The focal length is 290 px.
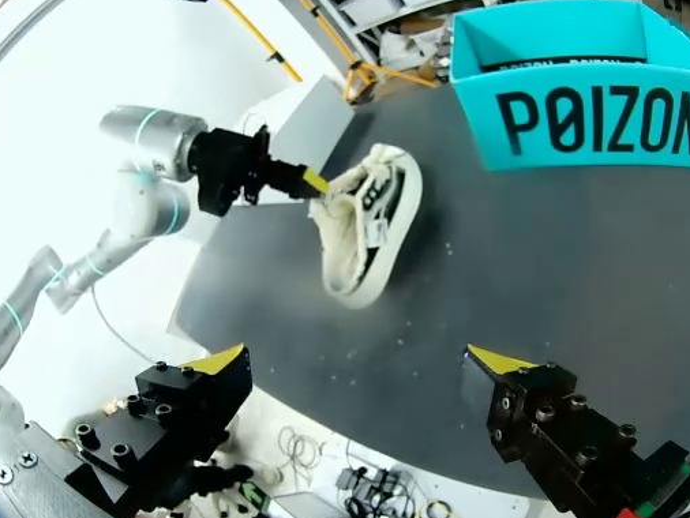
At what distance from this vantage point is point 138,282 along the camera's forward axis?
133.4cm

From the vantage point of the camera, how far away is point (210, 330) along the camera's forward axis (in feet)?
1.952

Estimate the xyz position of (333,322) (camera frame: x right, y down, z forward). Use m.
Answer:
(-0.017, 0.090, 0.404)

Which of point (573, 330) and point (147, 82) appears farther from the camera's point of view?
point (147, 82)

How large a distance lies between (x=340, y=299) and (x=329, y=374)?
0.342 ft

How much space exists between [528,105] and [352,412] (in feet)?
1.383

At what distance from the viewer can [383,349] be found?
0.339 m

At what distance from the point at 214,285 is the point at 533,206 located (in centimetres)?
68.8

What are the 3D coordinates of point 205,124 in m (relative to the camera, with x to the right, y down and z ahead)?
(-0.194, -0.182, 0.332)

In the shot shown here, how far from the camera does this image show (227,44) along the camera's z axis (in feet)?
4.808

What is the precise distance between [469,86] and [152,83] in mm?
1809

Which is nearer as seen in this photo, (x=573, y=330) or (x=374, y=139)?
(x=573, y=330)

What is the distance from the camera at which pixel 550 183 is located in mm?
298

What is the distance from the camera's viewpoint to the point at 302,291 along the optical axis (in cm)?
47.3

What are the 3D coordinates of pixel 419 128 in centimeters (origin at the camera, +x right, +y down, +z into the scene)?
(14.1, -24.9, 50.1)

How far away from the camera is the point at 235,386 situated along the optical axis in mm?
96

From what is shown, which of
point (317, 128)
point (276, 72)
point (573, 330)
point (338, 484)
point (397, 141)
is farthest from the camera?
point (276, 72)

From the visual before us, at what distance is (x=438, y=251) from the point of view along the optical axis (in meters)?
0.359

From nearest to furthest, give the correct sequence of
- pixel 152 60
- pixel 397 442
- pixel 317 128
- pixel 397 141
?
pixel 397 442, pixel 397 141, pixel 317 128, pixel 152 60

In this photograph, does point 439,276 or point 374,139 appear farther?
point 374,139

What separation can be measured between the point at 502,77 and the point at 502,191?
0.158m

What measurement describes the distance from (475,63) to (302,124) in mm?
377

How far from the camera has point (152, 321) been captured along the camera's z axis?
1.409 m
